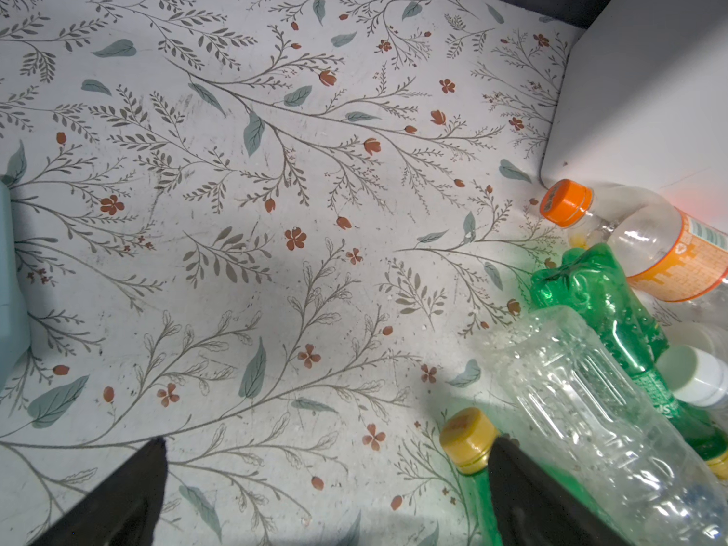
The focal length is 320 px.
[request] Does the gap between the lens and the orange-labelled bottle @ (683, 263) exceed 10 cm?
[reply] Yes.
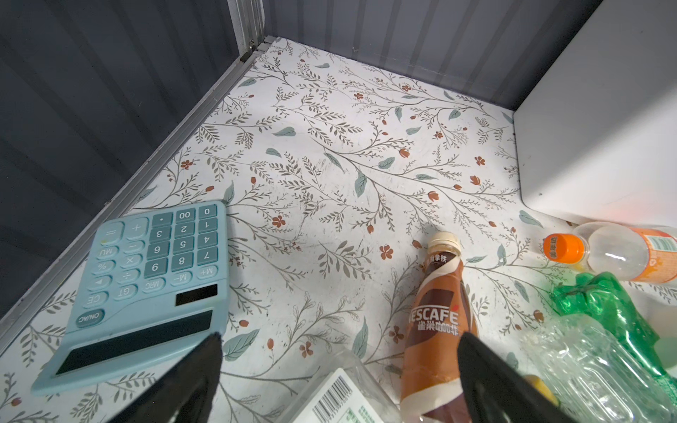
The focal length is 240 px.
[request] Does the gap between the lens and the pale blue calculator @ (146, 282) exceed 30 cm?
[reply] No.
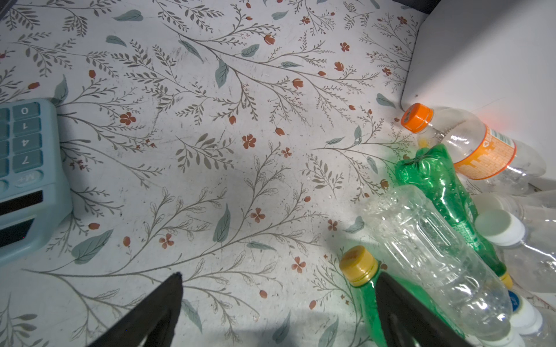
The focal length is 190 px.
[request] Does the gap between the lens and the yellow-capped green bottle @ (365, 300) exceed 12 cm?
[reply] Yes.
